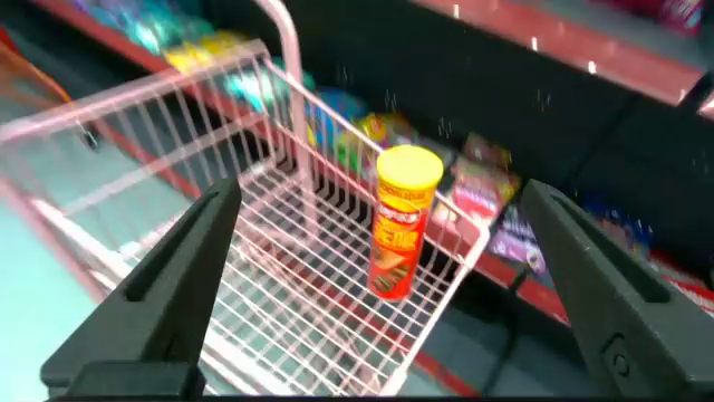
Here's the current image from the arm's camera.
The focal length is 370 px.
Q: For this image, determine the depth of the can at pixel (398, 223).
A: 0.41 m
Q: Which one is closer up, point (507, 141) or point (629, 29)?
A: point (629, 29)
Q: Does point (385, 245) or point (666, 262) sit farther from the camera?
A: point (666, 262)
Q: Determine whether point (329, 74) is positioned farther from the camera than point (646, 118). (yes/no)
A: yes
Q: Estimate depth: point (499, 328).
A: 1.06 m
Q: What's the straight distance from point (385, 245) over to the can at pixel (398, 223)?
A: 0.04 m
